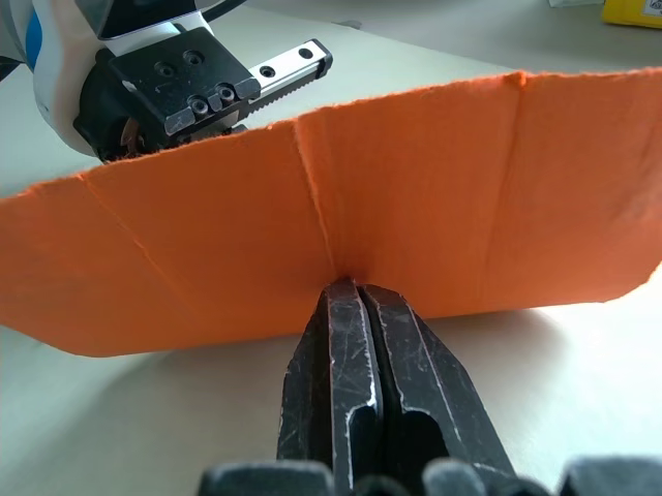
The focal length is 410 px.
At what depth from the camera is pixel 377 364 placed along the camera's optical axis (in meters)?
0.065

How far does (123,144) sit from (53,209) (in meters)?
0.075

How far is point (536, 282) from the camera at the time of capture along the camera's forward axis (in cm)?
10.4

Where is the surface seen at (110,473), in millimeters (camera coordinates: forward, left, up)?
(111, 62, -64)

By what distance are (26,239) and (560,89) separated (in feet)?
0.353

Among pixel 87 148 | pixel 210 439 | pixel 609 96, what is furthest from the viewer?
pixel 87 148

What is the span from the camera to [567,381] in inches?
4.22

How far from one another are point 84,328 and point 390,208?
0.093 m

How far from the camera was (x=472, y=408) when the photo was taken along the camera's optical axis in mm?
61

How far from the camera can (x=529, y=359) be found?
0.113m

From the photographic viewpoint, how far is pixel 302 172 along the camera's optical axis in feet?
0.247

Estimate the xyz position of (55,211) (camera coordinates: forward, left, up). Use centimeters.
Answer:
(8.1, 5.6, 0.7)

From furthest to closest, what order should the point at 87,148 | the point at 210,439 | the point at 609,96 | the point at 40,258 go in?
1. the point at 87,148
2. the point at 210,439
3. the point at 40,258
4. the point at 609,96

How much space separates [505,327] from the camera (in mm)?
121

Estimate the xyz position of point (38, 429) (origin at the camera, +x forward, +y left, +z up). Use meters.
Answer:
(0.124, 0.091, -0.057)

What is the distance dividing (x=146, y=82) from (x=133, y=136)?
0.028 meters

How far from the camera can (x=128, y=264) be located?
0.308 ft

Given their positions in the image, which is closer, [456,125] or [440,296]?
[456,125]

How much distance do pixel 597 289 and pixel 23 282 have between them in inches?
5.76

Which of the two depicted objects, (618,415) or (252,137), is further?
(618,415)

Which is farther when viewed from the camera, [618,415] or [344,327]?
[618,415]

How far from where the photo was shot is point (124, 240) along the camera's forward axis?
0.287ft

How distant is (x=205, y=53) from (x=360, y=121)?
9.0cm
